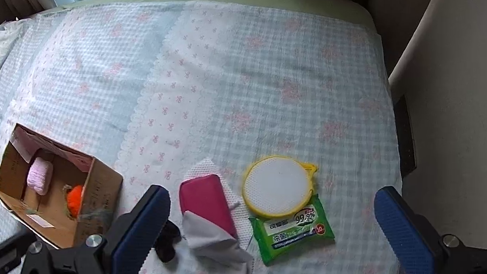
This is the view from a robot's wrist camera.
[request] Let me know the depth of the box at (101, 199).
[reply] Relative to the camera, the box at (101, 199) sits at a depth of 32.1 cm.
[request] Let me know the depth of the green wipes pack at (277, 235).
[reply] Relative to the camera, the green wipes pack at (277, 235) sits at a depth of 32.9 cm.
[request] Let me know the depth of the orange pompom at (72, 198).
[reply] Relative to the camera, the orange pompom at (72, 198) sits at a depth of 30.6 cm.
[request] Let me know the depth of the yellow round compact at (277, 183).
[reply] Relative to the camera, the yellow round compact at (277, 183) sits at a depth of 36.8 cm.
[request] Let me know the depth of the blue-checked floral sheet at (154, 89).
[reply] Relative to the camera, the blue-checked floral sheet at (154, 89) sits at a depth of 48.3 cm.
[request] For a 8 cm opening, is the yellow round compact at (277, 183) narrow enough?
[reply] No
